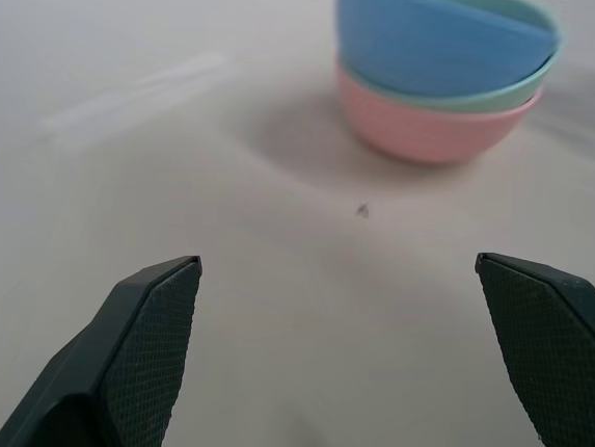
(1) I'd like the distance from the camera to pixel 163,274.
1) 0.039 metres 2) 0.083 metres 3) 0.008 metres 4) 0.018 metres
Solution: 2) 0.083 metres
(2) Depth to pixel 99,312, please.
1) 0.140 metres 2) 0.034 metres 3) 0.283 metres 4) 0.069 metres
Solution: 4) 0.069 metres
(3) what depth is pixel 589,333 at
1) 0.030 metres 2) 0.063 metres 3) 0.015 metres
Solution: 2) 0.063 metres
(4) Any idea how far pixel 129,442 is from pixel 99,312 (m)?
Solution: 0.021 metres
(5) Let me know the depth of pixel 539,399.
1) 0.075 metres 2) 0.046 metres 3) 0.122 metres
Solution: 1) 0.075 metres
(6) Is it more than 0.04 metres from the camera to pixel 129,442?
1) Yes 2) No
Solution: 1) Yes
